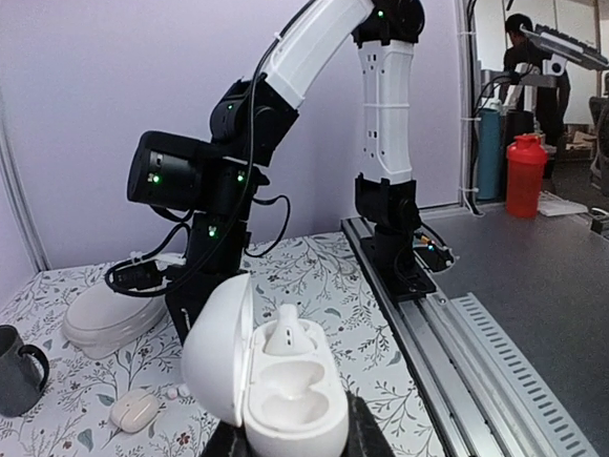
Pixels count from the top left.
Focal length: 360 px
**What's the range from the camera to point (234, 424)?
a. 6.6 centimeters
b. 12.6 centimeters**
a

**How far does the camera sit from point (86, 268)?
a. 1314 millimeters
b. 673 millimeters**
b

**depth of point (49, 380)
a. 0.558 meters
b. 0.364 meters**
b

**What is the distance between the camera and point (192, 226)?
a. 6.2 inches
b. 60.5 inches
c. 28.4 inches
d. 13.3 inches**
d

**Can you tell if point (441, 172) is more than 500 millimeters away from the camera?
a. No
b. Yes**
b

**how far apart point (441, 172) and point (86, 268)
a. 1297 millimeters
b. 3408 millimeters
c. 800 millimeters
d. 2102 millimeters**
c

